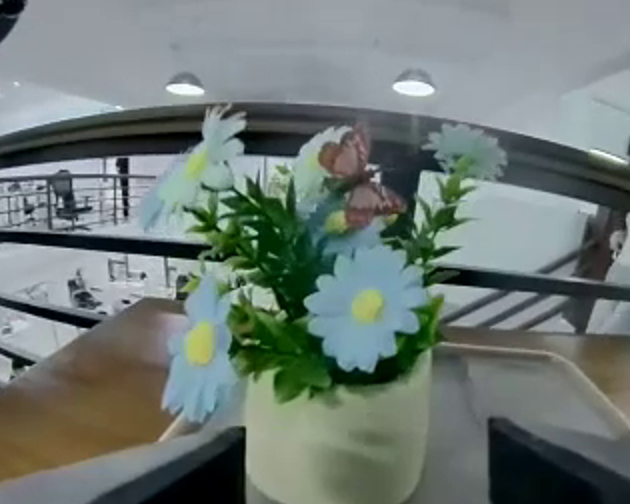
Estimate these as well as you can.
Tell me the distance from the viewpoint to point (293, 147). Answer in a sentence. Measured from the camera, point (293, 147) is 44.6 centimetres away.
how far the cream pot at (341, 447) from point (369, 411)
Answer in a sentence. The vector from the cream pot at (341, 447) to point (369, 411) has a length of 2.2 centimetres.
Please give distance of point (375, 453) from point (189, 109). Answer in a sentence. The distance of point (375, 453) from point (189, 109) is about 52.4 centimetres.
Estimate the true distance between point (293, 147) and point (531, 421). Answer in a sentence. The actual distance between point (293, 147) and point (531, 421) is close to 44.2 centimetres.
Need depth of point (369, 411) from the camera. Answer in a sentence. From where the picture was taken, point (369, 411) is about 11.4 centimetres away.
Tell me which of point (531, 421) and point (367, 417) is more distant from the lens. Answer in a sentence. Of point (531, 421) and point (367, 417), the more remote from the camera is point (531, 421).
